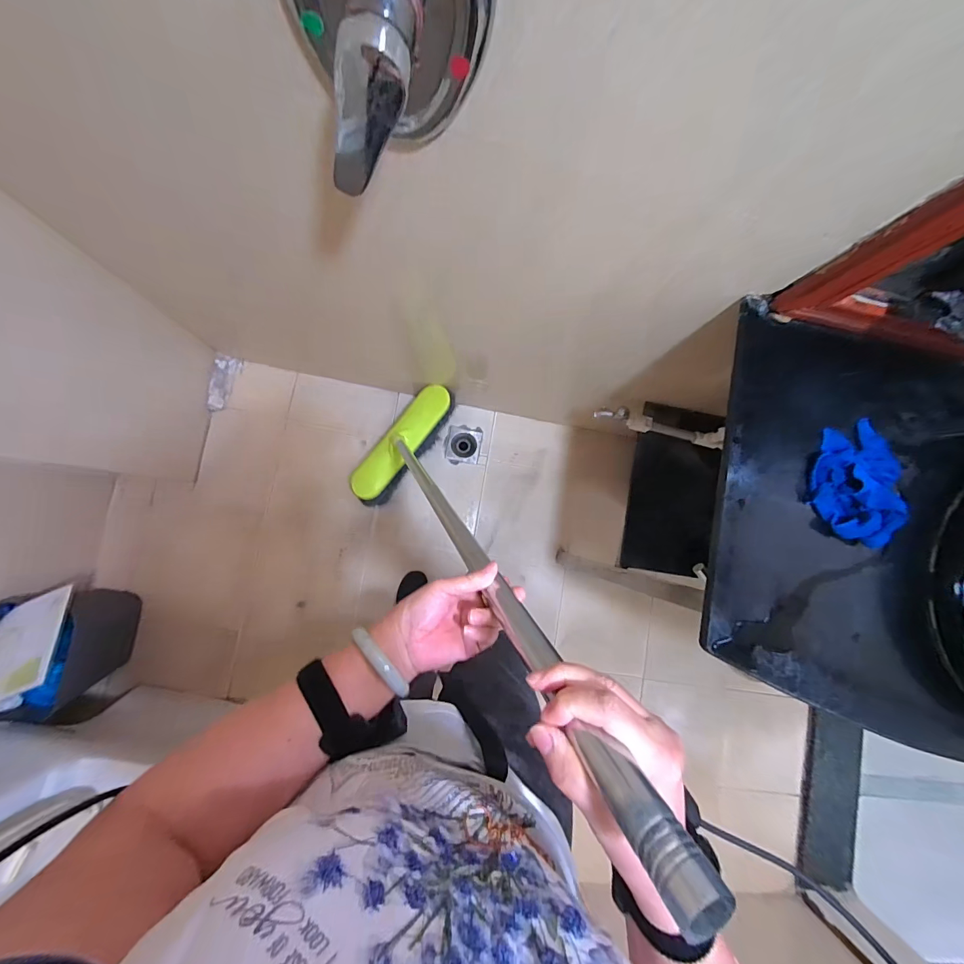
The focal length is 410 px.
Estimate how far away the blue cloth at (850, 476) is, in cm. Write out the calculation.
Edge pixels: (866, 418), (866, 548)
True size ≈ 16.2 cm
Size in pixels = 548 - 418 = 130 px
Distance from the camera = focal length × true size / size in pixels = 410 × 16.2 / 130 = 51.1 cm
